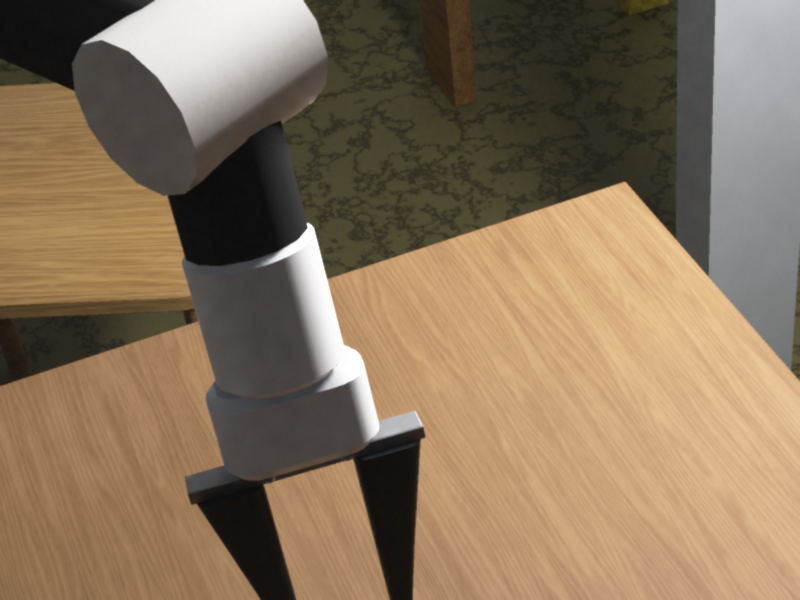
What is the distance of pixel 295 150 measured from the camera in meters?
2.796

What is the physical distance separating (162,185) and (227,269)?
0.041m

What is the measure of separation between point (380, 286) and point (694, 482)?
0.879 feet

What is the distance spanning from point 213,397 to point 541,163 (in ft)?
6.649

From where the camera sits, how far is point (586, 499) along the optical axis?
1.001 m

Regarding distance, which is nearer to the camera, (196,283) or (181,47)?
(181,47)

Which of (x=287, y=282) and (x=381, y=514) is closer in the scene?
(x=287, y=282)

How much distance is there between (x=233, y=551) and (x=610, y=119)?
2117 mm

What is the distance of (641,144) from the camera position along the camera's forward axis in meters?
2.719

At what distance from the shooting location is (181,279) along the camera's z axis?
6.041 ft

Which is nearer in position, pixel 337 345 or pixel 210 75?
pixel 210 75

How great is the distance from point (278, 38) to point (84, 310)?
122.7cm

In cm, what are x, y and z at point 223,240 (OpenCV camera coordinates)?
(-6.8, -2.3, 67.5)

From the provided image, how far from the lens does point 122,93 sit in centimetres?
65.1

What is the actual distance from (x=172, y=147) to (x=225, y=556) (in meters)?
0.401

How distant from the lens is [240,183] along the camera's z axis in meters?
0.668

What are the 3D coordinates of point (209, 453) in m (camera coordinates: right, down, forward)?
(-0.116, 0.093, 1.059)

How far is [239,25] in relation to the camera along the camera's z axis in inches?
25.61

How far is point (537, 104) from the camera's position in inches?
111.37

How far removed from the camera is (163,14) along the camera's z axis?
0.649 metres

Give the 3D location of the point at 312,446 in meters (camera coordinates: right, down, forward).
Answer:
(-0.036, 0.060, 0.716)

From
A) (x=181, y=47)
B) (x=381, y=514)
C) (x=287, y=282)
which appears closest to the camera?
(x=181, y=47)

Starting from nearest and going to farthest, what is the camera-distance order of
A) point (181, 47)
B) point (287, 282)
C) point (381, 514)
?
point (181, 47) → point (287, 282) → point (381, 514)
